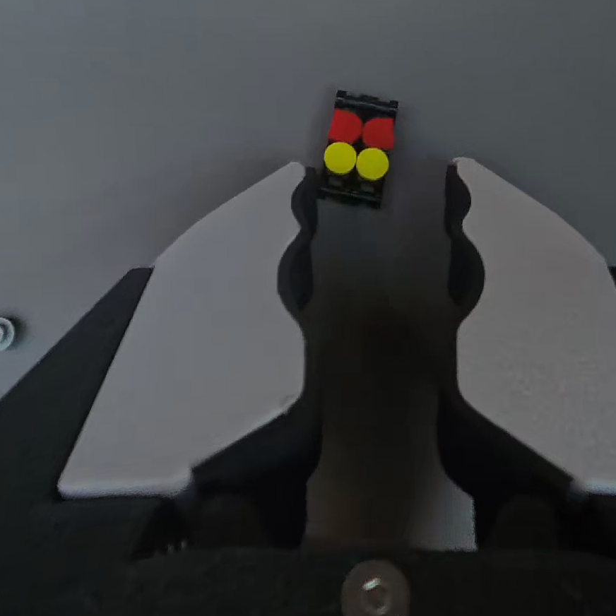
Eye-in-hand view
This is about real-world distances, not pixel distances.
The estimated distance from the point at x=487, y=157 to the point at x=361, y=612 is 11.9 cm.
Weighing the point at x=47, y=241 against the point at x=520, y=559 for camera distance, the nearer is the point at x=520, y=559.
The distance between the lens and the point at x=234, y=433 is 7.3 cm.
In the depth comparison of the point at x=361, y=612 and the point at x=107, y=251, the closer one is the point at x=361, y=612.
